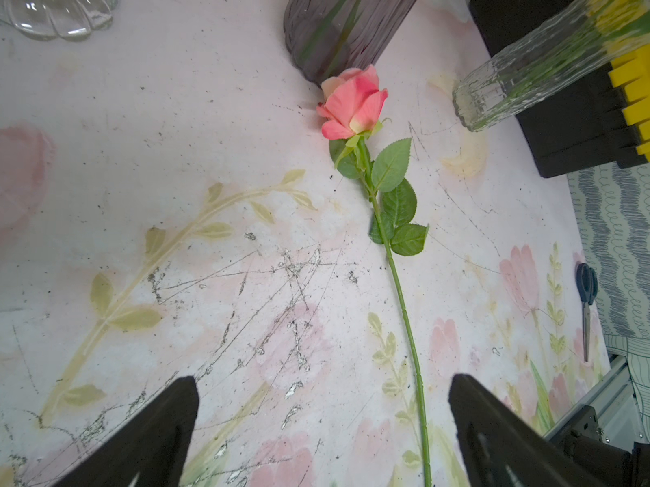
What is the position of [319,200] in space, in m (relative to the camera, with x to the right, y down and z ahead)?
(-0.006, -0.041, 0.276)

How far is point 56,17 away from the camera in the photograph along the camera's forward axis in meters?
0.184

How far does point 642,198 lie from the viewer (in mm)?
537

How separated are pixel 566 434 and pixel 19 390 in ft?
2.076

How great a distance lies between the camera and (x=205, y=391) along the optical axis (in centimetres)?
20.8

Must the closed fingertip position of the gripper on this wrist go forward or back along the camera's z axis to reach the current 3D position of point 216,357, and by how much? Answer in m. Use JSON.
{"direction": "forward", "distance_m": 0.118}

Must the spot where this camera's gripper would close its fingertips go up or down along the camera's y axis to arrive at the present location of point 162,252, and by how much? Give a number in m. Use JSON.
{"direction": "up", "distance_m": 0.042}

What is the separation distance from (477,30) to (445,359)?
20.40 inches

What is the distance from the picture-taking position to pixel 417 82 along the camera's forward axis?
14.75 inches

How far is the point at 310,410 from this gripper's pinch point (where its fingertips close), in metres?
0.174

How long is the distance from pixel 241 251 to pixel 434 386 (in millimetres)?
260

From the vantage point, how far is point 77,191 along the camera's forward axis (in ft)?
0.607

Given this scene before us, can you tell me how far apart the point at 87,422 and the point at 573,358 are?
662mm

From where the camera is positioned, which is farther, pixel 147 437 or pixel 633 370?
pixel 633 370

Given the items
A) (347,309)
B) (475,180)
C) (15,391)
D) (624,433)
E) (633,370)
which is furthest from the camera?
(633,370)

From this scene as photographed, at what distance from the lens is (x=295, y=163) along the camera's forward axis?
0.881ft

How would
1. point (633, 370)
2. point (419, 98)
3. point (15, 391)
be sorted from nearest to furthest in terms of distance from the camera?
point (15, 391) → point (419, 98) → point (633, 370)

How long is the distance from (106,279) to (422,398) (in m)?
0.314

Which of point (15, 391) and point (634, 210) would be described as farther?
point (634, 210)

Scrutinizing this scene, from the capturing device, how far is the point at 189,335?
0.679 feet

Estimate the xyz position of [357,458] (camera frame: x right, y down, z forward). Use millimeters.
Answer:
(30, 188, 261)

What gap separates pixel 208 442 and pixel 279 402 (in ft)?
0.186

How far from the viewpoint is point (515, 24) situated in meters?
0.431

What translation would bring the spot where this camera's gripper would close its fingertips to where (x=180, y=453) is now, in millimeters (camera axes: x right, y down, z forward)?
(-45, 13, -10)

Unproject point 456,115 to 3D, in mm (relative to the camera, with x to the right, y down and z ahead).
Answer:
(199, -182, 409)

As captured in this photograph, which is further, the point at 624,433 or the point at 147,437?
the point at 624,433

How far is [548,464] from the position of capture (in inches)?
2.38
